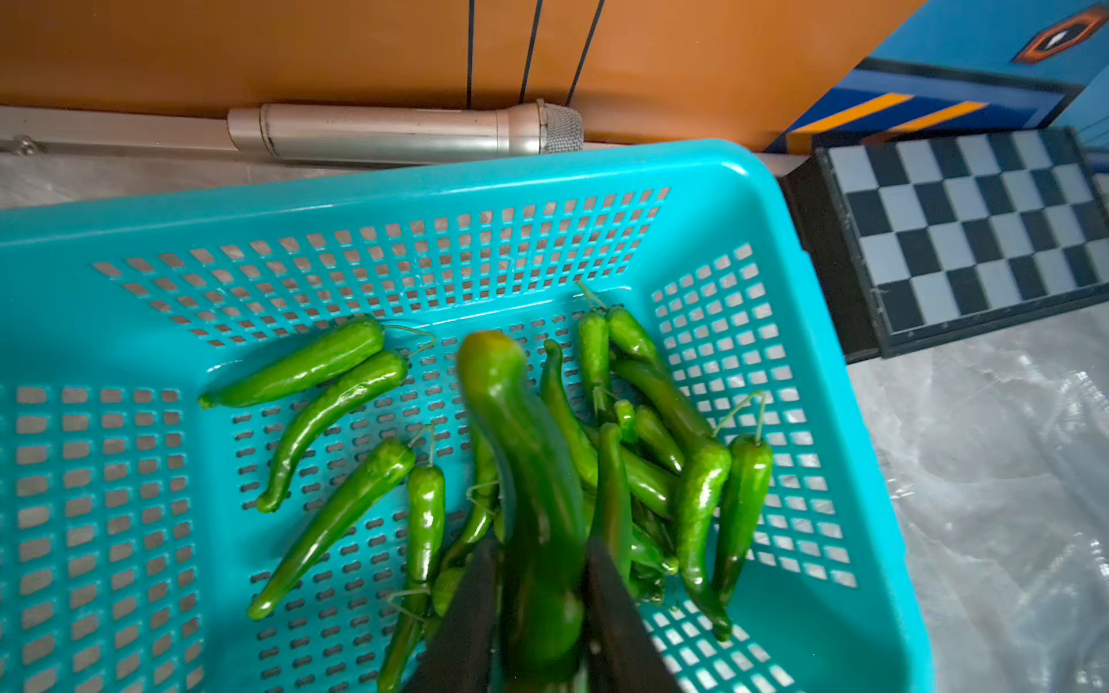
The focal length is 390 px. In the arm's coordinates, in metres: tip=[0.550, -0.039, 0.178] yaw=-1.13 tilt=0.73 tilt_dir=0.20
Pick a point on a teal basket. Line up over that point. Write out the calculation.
Teal basket: at (163, 292)
Spot straight below the gripper: (543, 560)
Error right in the image: about -0.146 m
Error up in the image: about 0.085 m
Image right, in the arm's axes = (cos(yaw), sin(yaw)) = (cos(-1.13), sin(-1.13)) = (0.427, -0.904)
Image up, in the arm's axes = (-sin(yaw), cos(yaw)) = (0.904, 0.427)
Move = error right * image right + error up * image up = -0.146 * (0.427, -0.904) + 0.085 * (0.904, 0.427) = (0.014, 0.168) m
Goal = tip + move = (0.550, -0.039) + (0.014, 0.168) = (0.564, 0.129) m
Length of the move = sqrt(0.014^2 + 0.168^2) = 0.169 m
Lined up already (within 0.02 m)? 0.169 >= 0.02, so no
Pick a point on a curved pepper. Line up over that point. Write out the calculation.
Curved pepper: at (352, 342)
Spot straight below the gripper: (543, 560)
Error right in the image: about -0.080 m
Error up in the image: about 0.076 m
Image right, in the arm's axes = (cos(yaw), sin(yaw)) = (cos(-1.13), sin(-1.13)) = (0.427, -0.904)
Image up, in the arm's axes = (-sin(yaw), cos(yaw)) = (0.904, 0.427)
Move = error right * image right + error up * image up = -0.080 * (0.427, -0.904) + 0.076 * (0.904, 0.427) = (0.035, 0.105) m
Goal = tip + move = (0.550, -0.039) + (0.035, 0.105) = (0.585, 0.066) m
Length of the move = sqrt(0.035^2 + 0.105^2) = 0.111 m
Lined up already (within 0.02 m)? 0.111 >= 0.02, so no
